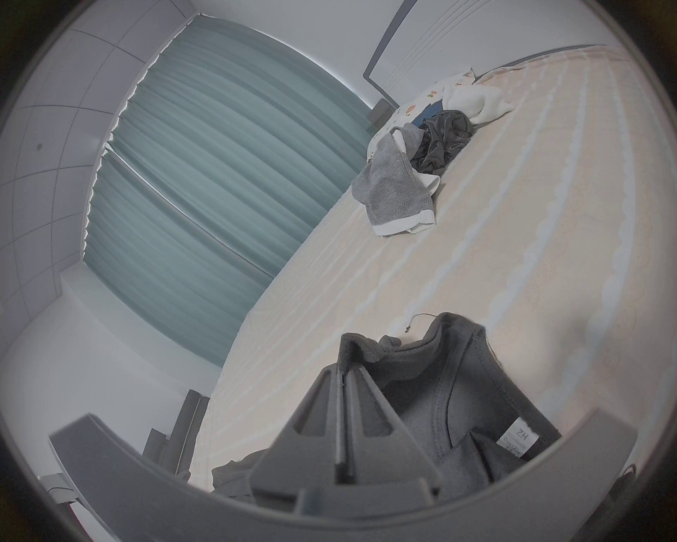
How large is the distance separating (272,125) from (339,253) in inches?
54.36

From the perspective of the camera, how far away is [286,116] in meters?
1.144

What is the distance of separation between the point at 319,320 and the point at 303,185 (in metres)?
1.330

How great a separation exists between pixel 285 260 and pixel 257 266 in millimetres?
268

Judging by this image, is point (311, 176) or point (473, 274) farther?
point (311, 176)

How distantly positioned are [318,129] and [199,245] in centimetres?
144.4

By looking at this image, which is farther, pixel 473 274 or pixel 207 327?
pixel 207 327

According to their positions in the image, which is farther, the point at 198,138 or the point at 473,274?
the point at 198,138

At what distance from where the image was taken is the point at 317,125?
3.968 feet

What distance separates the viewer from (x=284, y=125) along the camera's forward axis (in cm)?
117.0

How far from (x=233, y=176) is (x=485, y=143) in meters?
1.616

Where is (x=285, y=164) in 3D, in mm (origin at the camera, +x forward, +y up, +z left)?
(1302, 849, 422)

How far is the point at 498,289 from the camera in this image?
0.125m

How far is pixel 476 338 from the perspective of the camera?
0.115m

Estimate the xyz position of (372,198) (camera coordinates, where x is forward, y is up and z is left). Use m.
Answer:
(0.317, 0.132, -0.063)

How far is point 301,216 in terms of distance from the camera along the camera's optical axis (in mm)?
1492

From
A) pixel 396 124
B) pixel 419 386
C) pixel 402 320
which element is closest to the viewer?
pixel 419 386

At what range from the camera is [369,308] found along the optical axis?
25.6 cm

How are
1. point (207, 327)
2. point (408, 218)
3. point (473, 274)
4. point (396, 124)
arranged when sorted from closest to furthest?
point (473, 274) < point (408, 218) < point (396, 124) < point (207, 327)

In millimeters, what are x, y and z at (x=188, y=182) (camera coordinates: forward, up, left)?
(1203, 767, 1287)

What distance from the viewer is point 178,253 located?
1.420 metres

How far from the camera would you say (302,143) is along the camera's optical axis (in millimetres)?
1256

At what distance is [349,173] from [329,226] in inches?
33.09
